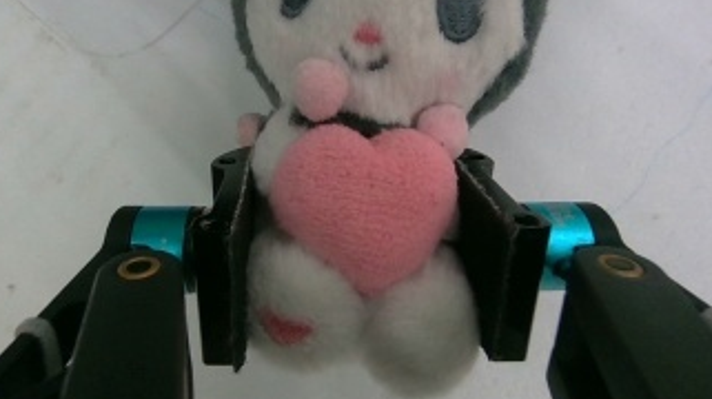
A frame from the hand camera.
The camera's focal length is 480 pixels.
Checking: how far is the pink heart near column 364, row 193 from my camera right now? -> Around 5.9 centimetres.
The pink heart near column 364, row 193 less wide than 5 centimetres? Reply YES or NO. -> YES.
